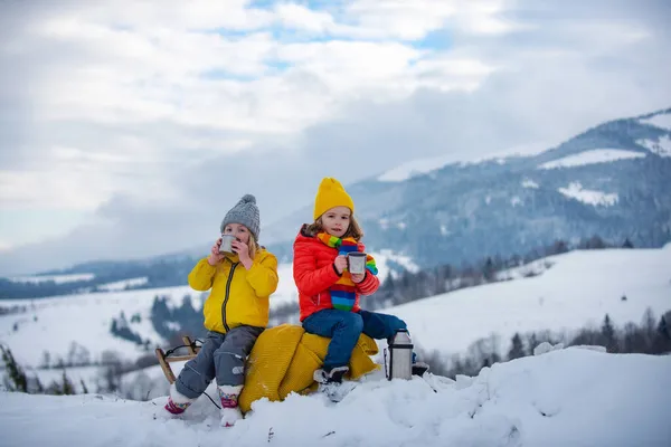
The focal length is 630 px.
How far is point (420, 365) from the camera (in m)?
8.008
